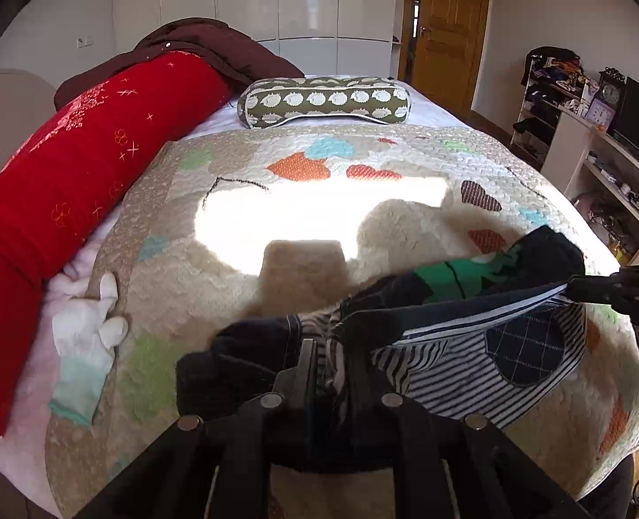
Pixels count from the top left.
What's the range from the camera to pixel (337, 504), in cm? 12.8 centimeters.
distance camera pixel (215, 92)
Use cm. 63.6 centimeters.
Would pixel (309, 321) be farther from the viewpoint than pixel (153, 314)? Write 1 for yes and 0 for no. 0
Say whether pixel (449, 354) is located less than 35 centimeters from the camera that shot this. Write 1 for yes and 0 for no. 1
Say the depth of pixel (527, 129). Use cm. 152.1 centimeters.
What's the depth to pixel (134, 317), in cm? 22.9 centimeters.
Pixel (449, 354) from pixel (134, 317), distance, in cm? 30.3 centimeters.
